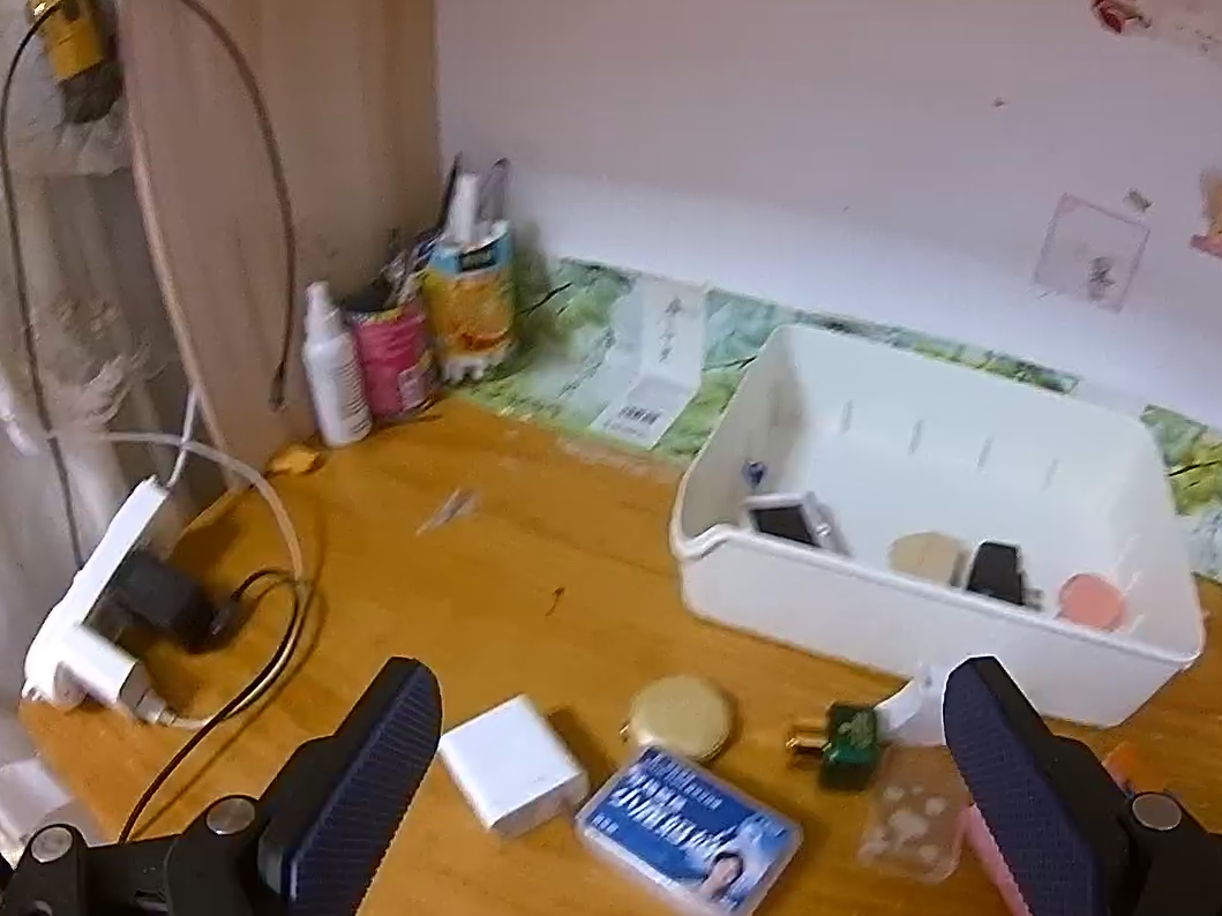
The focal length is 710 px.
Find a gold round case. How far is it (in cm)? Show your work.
Position in the image: (681, 718)
Opposite edges: (629, 705), (736, 729)
Span in the image = sqrt((736 - 629)^2 + (729 - 705)^2) = 110 px
Physical span ≈ 5.7 cm
Distance from the camera = focal length * physical span / span in the image = 710 * 5.7 / 110 = 36.8 cm
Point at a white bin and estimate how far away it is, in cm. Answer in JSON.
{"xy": [937, 625], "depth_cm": 34.8}
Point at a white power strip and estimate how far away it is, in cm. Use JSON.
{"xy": [95, 614], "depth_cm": 32.3}
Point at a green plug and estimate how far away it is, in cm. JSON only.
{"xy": [844, 744], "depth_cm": 31.8}
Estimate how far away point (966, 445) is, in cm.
54.0
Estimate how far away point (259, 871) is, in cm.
6.1
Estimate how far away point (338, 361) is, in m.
0.50
